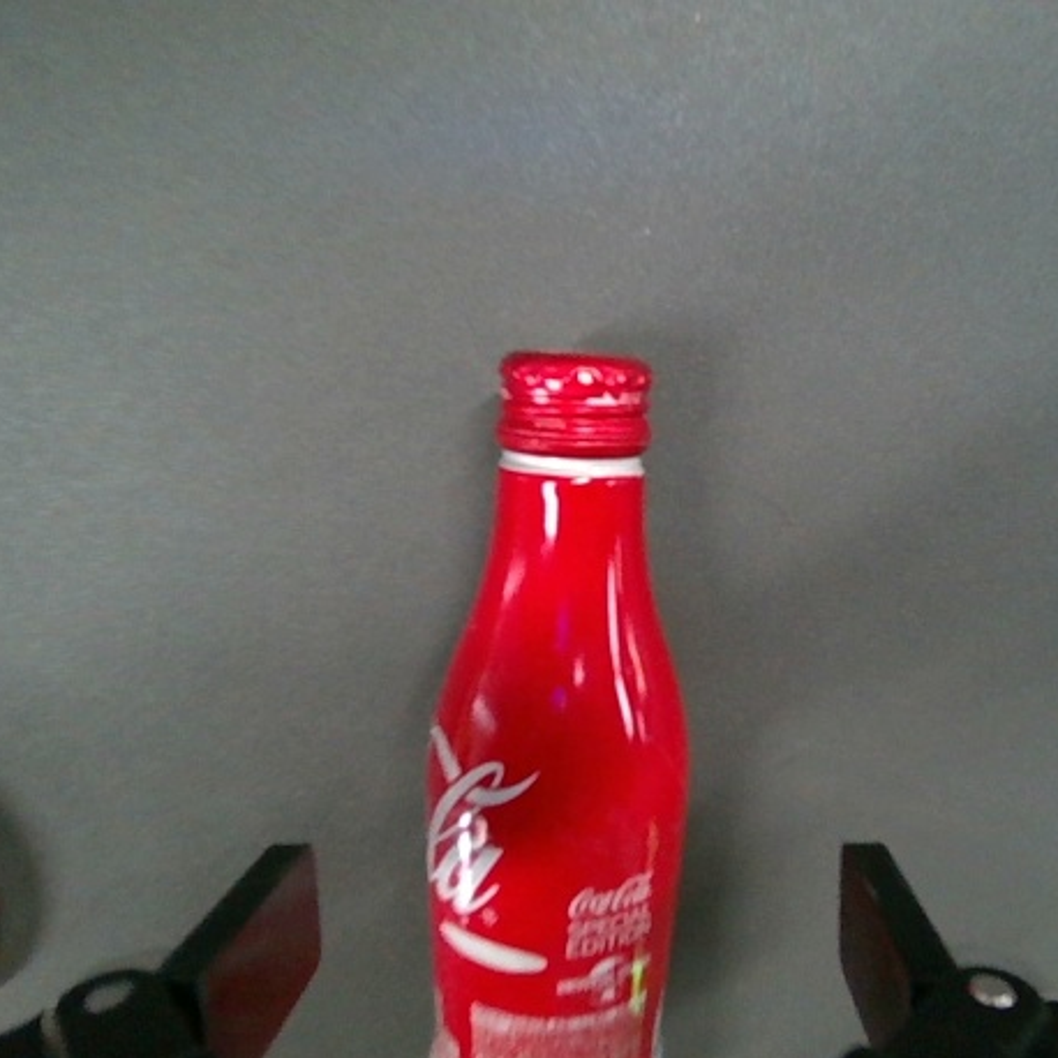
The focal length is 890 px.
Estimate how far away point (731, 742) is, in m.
0.207
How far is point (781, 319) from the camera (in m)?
0.188
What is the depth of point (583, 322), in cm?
18.3
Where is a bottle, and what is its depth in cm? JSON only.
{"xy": [560, 726], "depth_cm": 15.6}
